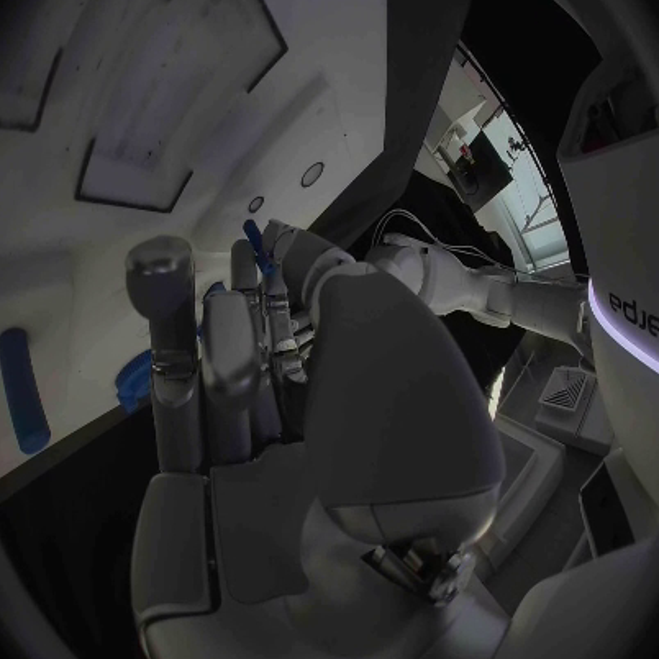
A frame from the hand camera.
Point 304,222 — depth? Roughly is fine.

0.23 m.

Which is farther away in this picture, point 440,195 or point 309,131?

Point 440,195.

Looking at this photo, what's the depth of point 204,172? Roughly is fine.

0.08 m.

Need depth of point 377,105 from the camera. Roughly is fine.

0.14 m.

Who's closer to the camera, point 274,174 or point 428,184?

Point 274,174.

